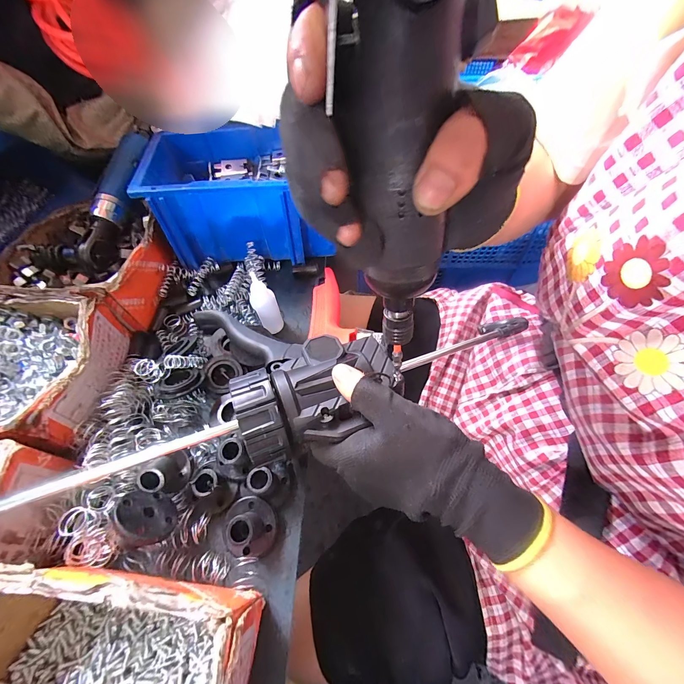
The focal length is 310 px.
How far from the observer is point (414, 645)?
28.0 centimetres

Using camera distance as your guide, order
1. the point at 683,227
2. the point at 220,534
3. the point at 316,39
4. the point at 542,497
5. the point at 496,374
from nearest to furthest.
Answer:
the point at 316,39, the point at 683,227, the point at 220,534, the point at 542,497, the point at 496,374

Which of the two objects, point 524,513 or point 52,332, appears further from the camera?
point 52,332

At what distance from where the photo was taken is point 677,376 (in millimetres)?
161

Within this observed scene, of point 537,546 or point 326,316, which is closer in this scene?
point 537,546

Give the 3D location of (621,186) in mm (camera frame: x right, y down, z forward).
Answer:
(170, -95, 189)

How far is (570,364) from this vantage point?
239 mm

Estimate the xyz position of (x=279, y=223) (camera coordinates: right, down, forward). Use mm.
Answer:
(-73, -139, 363)

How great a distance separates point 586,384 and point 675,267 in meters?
0.111

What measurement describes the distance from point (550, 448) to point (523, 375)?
7.1 centimetres

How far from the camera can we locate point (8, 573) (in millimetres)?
181

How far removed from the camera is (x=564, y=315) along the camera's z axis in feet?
0.695

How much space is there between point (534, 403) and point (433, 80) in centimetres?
28.5

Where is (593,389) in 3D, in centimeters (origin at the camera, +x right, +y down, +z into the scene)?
(17.9, 3.4, 22.1)

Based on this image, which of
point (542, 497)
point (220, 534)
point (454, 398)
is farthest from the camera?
point (454, 398)

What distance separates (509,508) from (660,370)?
0.109m

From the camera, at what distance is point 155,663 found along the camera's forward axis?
0.201 meters

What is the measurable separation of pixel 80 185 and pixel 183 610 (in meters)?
0.556

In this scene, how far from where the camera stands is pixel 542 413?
0.949 feet

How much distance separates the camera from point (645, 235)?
14.9cm

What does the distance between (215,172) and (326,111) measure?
1.217 feet

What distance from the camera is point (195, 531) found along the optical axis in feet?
0.789

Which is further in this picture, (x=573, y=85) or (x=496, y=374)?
(x=496, y=374)
